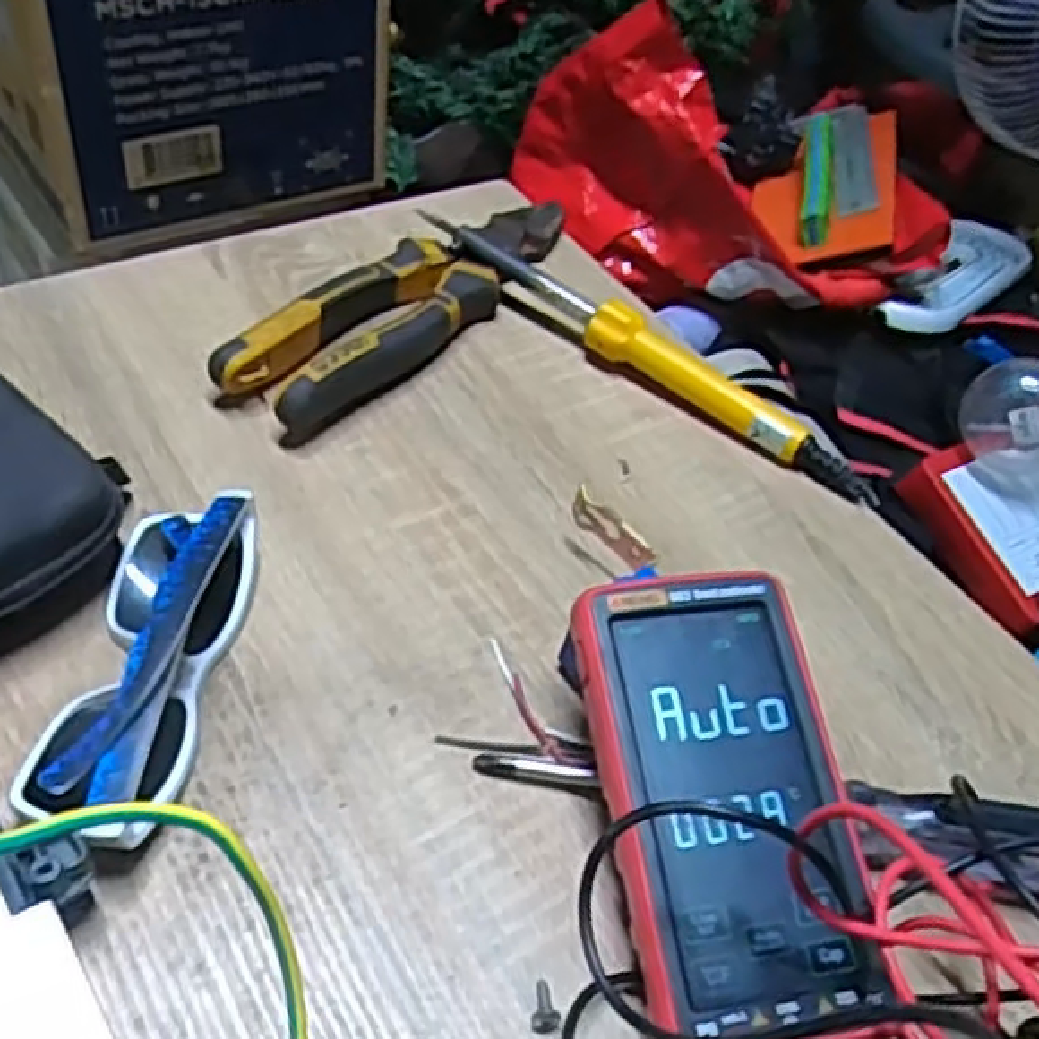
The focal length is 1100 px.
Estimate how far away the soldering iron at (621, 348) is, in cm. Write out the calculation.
Edge pixels: (431, 225), (858, 476)
Real span parallel to the image plane ~ 24.2 cm
Span in the image = sqrt((858 - 431)**2 + (476 - 225)**2) = 495 px
Distance from the camera = focal length * real span / span in the image = 1100 * 24.2 / 495 = 53.8 cm
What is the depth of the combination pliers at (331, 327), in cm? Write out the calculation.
Edge pixels: (234, 404), (550, 204)
Real span parallel to the image plane ~ 18.7 cm
Span in the image = sqrt((550 - 234)**2 + (404 - 204)**2) = 374 px
Distance from the camera = focal length * real span / span in the image = 1100 * 18.7 / 374 = 55.0 cm
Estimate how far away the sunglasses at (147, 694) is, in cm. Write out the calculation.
Edge pixels: (249, 493), (83, 839)
Real span parallel to the image plane ~ 13.1 cm
Span in the image = sqrt((249 - 83)**2 + (839 - 493)**2) = 384 px
Distance from the camera = focal length * real span / span in the image = 1100 * 13.1 / 384 = 37.5 cm
